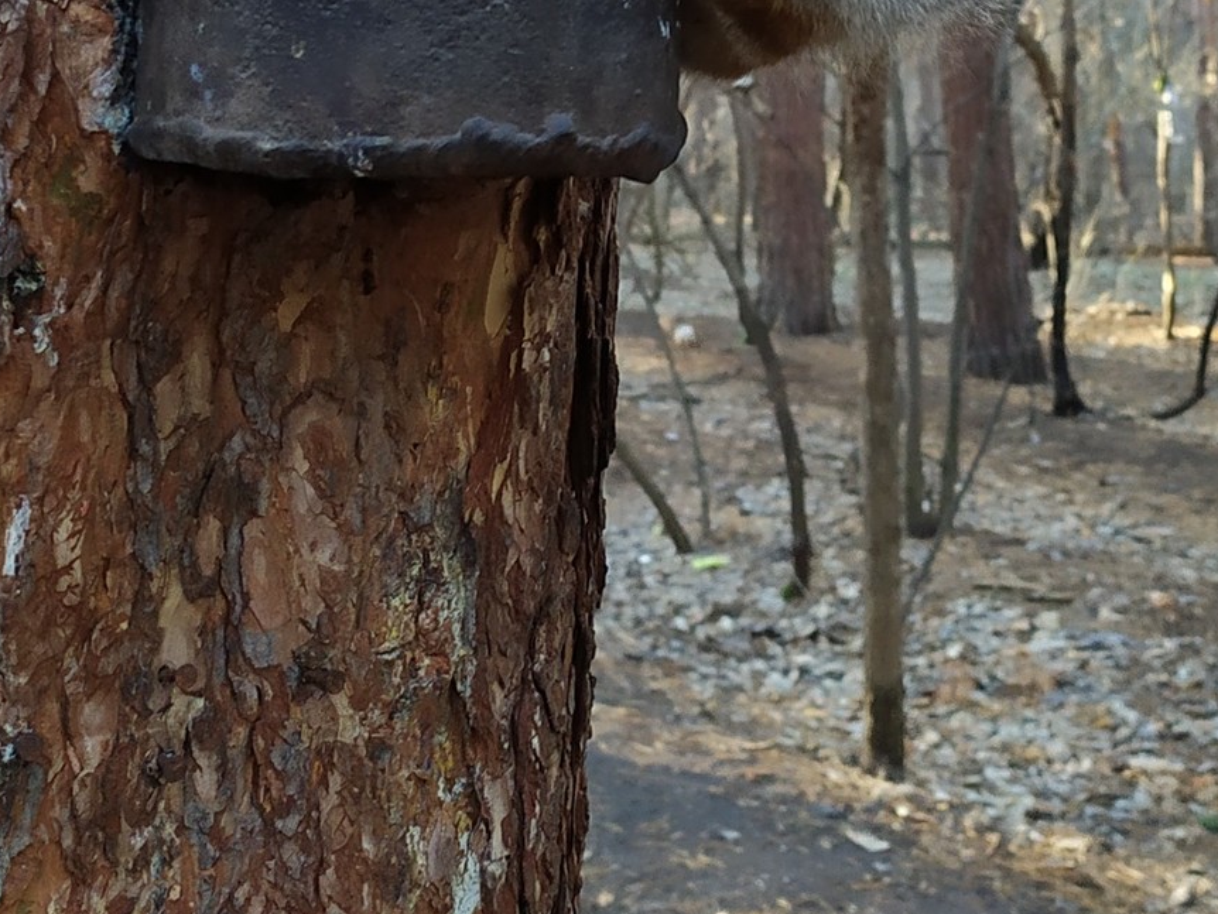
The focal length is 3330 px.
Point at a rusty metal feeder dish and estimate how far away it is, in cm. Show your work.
Position in the image: (406, 45)
Opposite edges: (139, 33), (676, 57)
Span in the image = √((676 - 139)² + (57 - 33)²) = 538 px
True span ≈ 11.8 cm
Distance = focal length · true span / span in the image = 3330 · 11.8 / 538 = 73.0 cm
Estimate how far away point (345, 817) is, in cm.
77.9
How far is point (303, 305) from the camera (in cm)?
77.4
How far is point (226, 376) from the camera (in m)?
0.765
